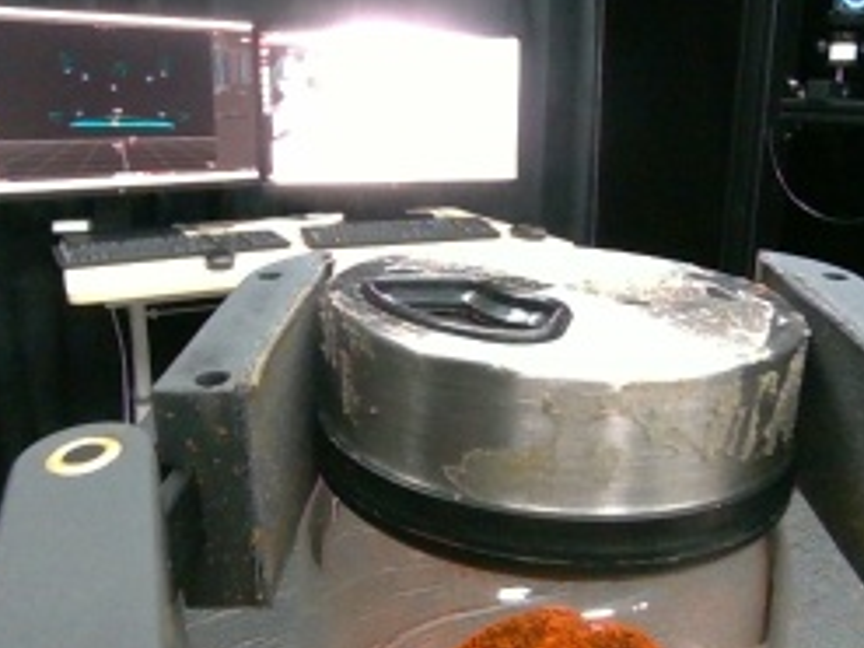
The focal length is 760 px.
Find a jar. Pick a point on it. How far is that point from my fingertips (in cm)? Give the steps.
Where the fingertips would meet: pixel (537, 310), depth ≈ 11.2 cm
Jar: pixel (547, 502), depth ≈ 7.1 cm
Forward = object depth - fingertip depth = 7.1 - 11.2 = -4.1 cm
Right of the fingertips ≈ -0.3 cm
Down from the fingertips ≈ 1.6 cm
Straight-line distance = √(forward² + right² + down²) = √((-4.1)² + (-0.3)² + 1.6²) = 4.4 cm
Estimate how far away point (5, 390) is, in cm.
192.3
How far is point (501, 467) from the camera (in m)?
0.07
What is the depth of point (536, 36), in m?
2.32
